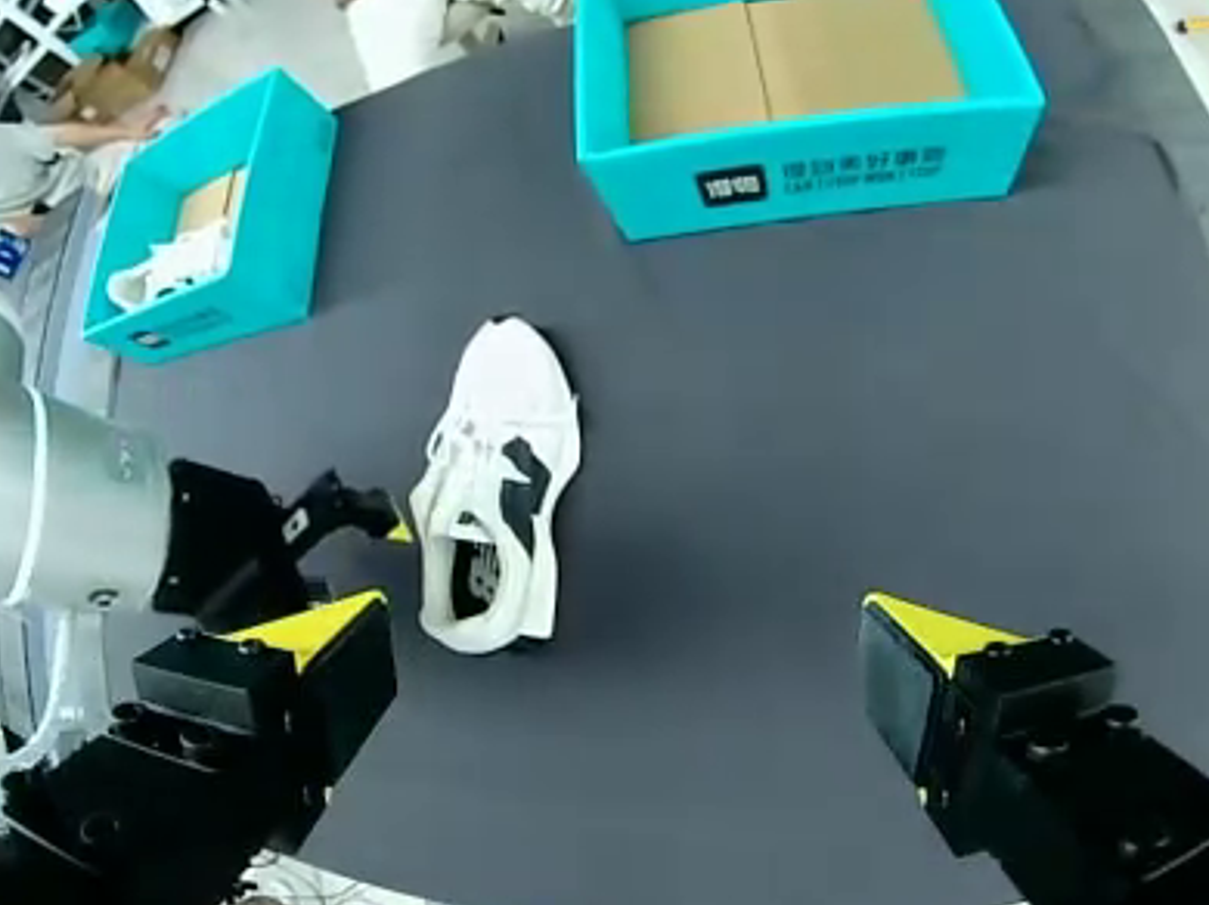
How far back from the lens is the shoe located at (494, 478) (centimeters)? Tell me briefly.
The depth of the shoe located at (494, 478) is 49.7 centimeters.
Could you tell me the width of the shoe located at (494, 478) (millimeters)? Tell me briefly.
For the shoe located at (494, 478), the width is 121 millimeters.
